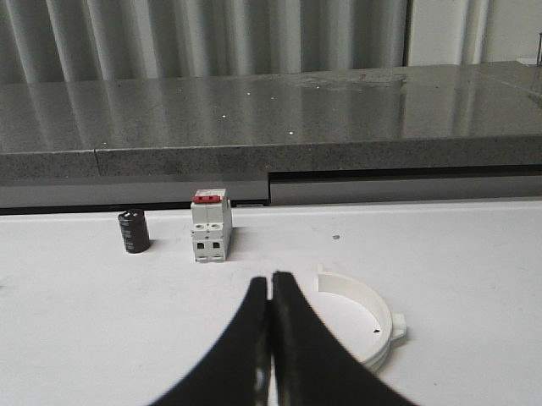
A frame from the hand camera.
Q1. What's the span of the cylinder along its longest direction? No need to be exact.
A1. 0.05 meters

